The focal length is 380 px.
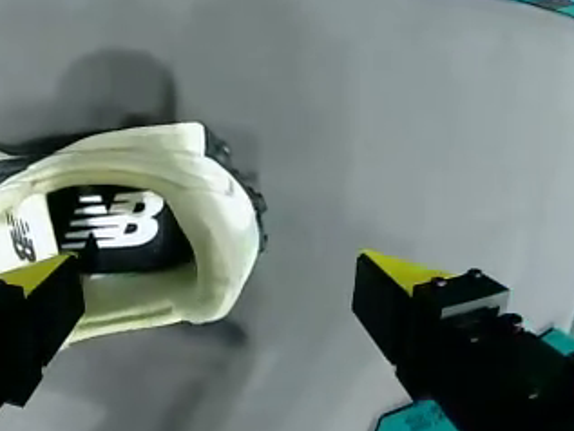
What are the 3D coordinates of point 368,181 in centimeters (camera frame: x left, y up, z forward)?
(-5.7, 2.2, 26.6)

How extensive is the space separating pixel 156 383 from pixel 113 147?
0.652 feet

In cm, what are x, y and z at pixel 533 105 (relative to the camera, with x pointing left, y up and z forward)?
(-24.4, 8.6, 30.8)

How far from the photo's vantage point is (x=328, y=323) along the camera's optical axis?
0.292 meters

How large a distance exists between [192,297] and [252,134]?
0.119m

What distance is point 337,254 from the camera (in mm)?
275

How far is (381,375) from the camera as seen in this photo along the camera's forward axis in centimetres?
33.2

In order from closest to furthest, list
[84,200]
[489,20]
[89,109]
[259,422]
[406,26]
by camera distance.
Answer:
[84,200] → [89,109] → [406,26] → [489,20] → [259,422]

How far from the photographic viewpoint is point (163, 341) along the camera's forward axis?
25.6 centimetres

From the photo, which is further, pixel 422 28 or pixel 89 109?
pixel 422 28

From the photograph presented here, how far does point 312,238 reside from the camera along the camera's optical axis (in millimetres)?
265

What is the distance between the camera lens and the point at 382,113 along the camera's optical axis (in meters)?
0.255

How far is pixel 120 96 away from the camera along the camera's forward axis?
20.1 centimetres

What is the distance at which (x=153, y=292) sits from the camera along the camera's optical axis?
165mm

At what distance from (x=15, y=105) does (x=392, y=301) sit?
0.223m

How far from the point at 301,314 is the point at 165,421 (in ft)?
0.482

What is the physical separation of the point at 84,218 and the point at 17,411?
224 mm

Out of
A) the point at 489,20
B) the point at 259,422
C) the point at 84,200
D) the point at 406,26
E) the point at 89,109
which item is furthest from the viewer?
the point at 259,422

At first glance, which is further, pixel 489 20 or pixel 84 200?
pixel 489 20

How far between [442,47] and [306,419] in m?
0.332

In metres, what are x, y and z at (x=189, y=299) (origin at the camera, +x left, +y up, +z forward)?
(0.038, -0.035, 0.150)

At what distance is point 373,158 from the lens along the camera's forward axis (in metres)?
0.262

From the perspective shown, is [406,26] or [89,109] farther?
[406,26]
